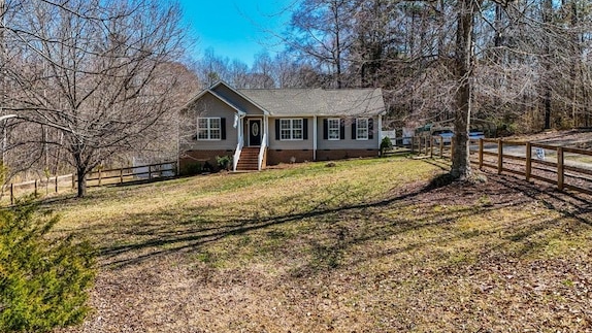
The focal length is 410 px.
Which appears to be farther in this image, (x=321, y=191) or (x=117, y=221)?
(x=321, y=191)

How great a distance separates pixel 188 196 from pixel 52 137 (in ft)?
27.0

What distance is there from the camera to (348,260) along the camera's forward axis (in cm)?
632

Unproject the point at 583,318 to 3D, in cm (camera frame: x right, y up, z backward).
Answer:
(277, -146, -405)

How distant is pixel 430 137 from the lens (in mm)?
18824

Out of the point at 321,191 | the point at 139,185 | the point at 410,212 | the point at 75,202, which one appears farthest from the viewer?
the point at 139,185

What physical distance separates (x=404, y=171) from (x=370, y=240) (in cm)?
702

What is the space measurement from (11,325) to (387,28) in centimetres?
857

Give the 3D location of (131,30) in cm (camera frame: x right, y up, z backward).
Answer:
(-527, 436, -1303)

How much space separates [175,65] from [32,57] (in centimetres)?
796

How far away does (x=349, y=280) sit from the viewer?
220 inches

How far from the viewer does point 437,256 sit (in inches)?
239

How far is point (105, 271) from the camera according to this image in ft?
21.0

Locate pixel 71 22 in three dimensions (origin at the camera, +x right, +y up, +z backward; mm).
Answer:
(-7224, 4649, -13059)

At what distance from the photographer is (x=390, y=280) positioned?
546cm

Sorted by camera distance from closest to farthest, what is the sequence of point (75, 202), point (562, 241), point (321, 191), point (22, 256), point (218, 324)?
point (22, 256) < point (218, 324) < point (562, 241) < point (321, 191) < point (75, 202)

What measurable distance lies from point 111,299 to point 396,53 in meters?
8.99

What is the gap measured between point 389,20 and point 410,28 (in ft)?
1.68

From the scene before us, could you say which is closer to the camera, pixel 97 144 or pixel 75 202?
pixel 97 144

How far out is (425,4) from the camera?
909 centimetres

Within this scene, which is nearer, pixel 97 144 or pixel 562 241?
pixel 562 241

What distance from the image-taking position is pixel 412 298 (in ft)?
16.1

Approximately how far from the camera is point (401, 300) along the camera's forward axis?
488 centimetres
